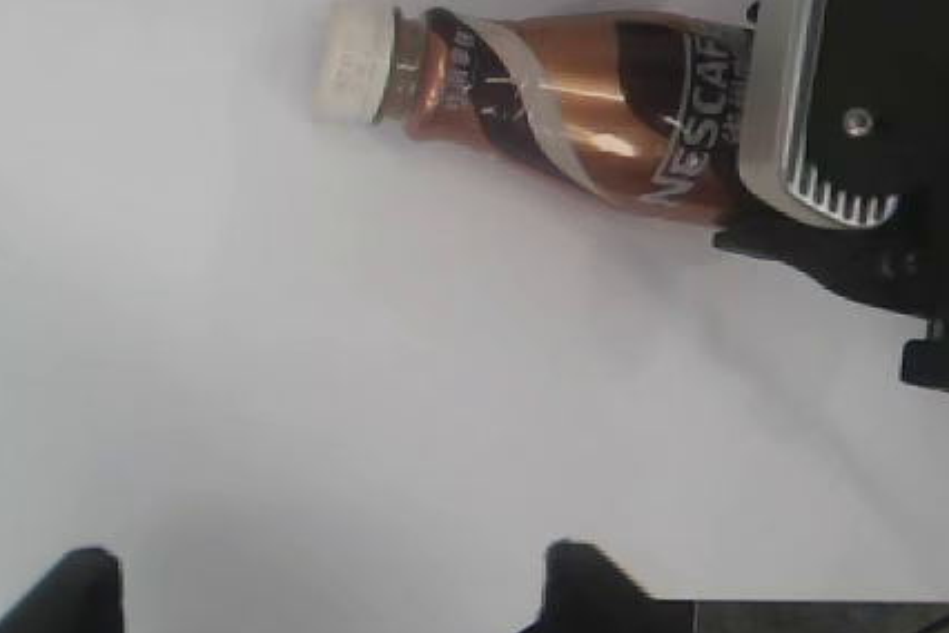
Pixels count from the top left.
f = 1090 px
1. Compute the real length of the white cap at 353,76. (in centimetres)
3.1 centimetres
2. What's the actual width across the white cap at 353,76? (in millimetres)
19 millimetres
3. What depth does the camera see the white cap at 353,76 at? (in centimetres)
30.4 centimetres
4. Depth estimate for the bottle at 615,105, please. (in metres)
0.302 metres
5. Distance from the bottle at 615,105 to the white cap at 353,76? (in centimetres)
7.3 centimetres
